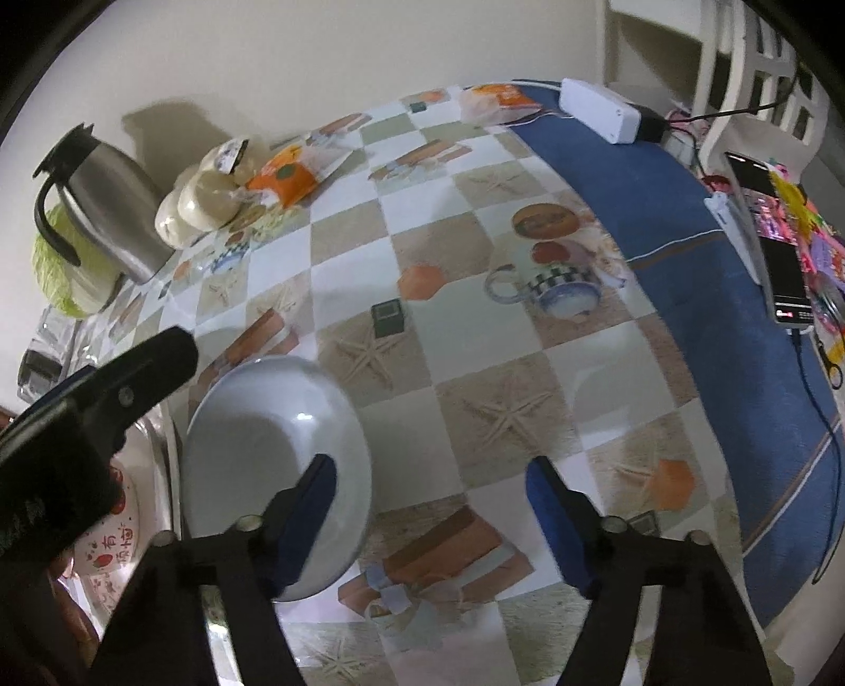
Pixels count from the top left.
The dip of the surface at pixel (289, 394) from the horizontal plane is 57°.
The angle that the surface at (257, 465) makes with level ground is 33°.
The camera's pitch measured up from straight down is 29°.
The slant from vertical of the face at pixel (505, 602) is 90°.
